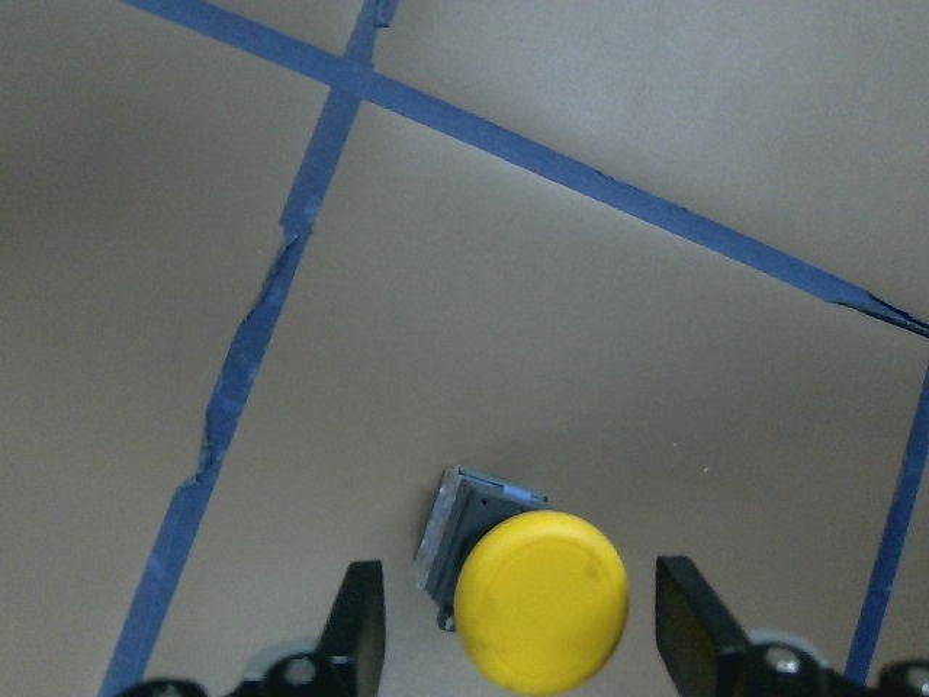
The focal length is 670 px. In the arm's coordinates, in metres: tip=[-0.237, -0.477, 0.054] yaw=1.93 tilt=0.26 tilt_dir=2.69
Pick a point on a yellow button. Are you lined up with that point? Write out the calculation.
Yellow button: at (540, 600)
Spot straight below the gripper: (518, 596)
Offset right in the image ≈ 0.001 m
Offset up in the image ≈ 0.004 m
Image right, in the arm's axes = (cos(yaw), sin(yaw)) = (cos(1.93), sin(1.93)) = (-0.352, 0.936)
Image up, in the arm's axes = (-sin(yaw), cos(yaw)) = (-0.936, -0.352)
Move = offset right * image right + offset up * image up = 0.001 * (-0.352, 0.936) + 0.004 * (-0.936, -0.352) = (-0.004, 0.000) m
Target = tip + move = (-0.237, -0.477) + (-0.004, 0.000) = (-0.241, -0.477) m
Length of the move = sqrt((-0.004)^2 + 0.000^2) = 0.004 m
Lined up (within 0.02 m)? 0.004 < 0.02, so yes
